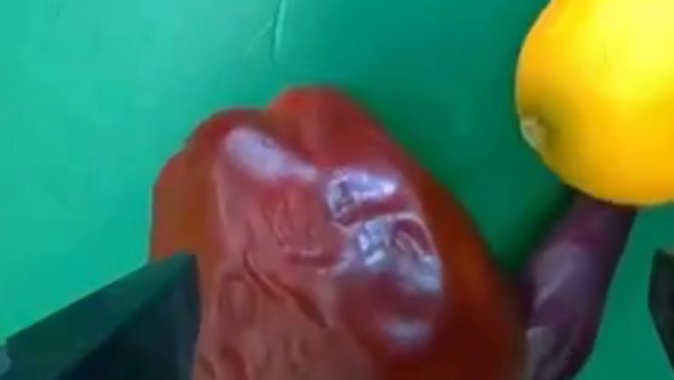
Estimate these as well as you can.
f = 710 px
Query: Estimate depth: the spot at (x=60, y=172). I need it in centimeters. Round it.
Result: That's 19 cm.
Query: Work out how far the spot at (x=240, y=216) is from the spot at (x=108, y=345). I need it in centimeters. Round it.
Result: It comes to 5 cm.
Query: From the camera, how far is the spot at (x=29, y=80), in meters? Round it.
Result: Estimated at 0.18 m.
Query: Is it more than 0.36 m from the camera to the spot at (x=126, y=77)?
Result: no
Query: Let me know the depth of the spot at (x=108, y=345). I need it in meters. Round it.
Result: Somewhere near 0.08 m.
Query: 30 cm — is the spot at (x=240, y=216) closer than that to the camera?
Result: yes
